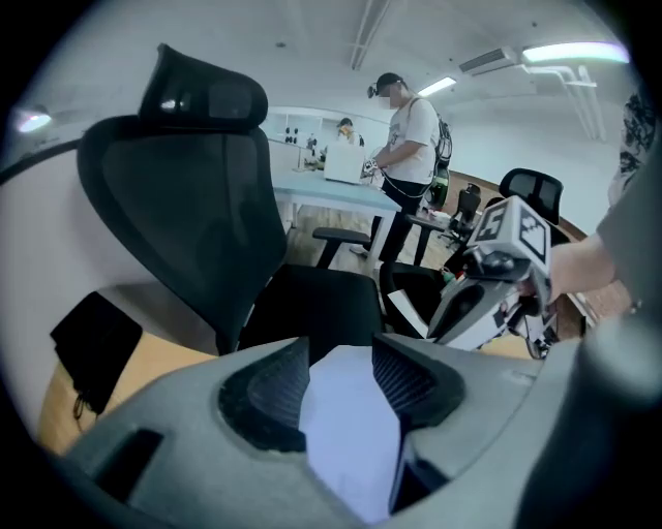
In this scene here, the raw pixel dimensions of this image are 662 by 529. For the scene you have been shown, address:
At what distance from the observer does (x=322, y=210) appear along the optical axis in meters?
2.739

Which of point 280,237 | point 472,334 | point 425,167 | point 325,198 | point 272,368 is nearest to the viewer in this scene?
point 272,368

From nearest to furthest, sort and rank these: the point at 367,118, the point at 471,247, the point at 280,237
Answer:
the point at 471,247 → the point at 280,237 → the point at 367,118

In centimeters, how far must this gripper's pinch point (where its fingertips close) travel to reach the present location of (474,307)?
13.3

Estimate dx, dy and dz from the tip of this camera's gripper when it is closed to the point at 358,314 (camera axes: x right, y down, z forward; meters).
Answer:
(0.075, 0.150, 0.462)

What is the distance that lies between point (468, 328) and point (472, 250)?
10.0cm

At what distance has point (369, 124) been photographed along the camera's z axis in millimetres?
3102

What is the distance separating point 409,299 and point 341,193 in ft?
2.022

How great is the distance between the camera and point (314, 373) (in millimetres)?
139

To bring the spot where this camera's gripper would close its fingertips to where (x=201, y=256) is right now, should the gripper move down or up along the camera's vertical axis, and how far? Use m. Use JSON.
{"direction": "up", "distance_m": 0.062}

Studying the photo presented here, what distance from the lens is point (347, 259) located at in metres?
1.684

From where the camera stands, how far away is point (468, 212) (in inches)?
80.47

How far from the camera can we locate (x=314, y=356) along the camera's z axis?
420 mm

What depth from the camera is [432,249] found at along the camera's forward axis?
2353 mm

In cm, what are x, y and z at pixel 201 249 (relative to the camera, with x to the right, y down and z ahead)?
(-25.9, -2.3, 24.4)

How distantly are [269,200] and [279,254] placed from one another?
20.3 cm

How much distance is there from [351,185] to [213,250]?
0.959 meters

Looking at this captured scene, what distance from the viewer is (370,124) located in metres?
3.101

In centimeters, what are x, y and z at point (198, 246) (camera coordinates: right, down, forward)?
(-26.0, -2.8, 23.6)

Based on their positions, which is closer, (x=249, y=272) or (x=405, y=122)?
(x=249, y=272)

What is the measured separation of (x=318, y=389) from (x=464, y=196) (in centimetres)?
312.5

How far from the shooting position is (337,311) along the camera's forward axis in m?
0.567

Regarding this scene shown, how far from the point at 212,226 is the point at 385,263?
809 millimetres

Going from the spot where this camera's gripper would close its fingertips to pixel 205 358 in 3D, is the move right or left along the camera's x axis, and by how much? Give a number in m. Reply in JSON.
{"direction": "left", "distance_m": 0.154}

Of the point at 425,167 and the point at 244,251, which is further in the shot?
the point at 425,167

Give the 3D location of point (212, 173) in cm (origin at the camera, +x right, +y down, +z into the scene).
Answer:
(-25.9, -18.5, 25.0)

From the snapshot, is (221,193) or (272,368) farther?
(221,193)
